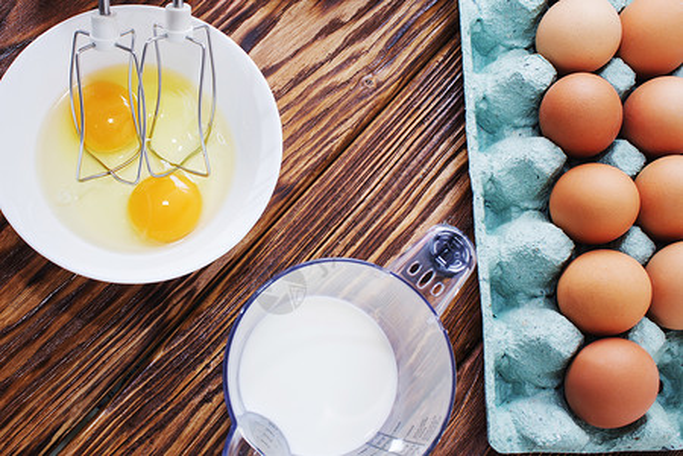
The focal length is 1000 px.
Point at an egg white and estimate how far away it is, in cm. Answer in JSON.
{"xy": [113, 195], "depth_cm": 51.5}
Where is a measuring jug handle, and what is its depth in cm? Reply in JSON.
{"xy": [437, 265], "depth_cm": 50.9}
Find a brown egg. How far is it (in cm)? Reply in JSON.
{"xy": [612, 383], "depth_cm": 49.3}
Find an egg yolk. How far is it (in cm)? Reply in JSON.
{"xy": [166, 207], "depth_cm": 50.3}
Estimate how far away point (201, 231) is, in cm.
50.6
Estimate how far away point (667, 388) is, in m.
0.54
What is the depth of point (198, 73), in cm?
52.3
